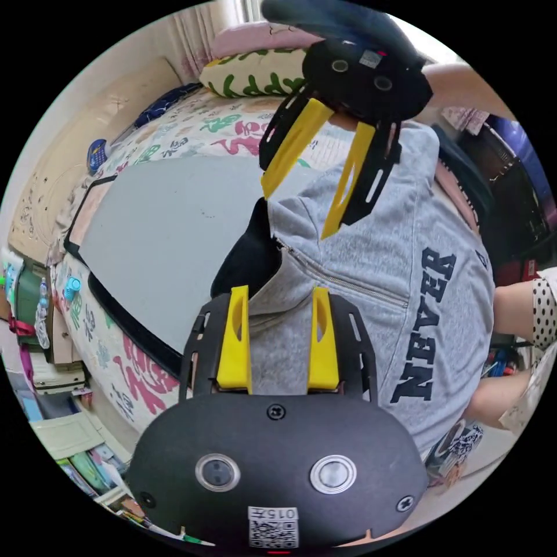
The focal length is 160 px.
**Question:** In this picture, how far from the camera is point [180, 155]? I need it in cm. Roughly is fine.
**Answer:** 44 cm

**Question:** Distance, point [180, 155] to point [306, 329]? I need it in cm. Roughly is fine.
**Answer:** 74 cm

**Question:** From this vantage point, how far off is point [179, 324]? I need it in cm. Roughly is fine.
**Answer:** 31 cm

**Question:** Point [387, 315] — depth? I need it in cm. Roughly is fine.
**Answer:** 28 cm

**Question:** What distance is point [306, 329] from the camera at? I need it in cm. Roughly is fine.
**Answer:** 29 cm

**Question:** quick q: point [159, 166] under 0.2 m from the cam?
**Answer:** No

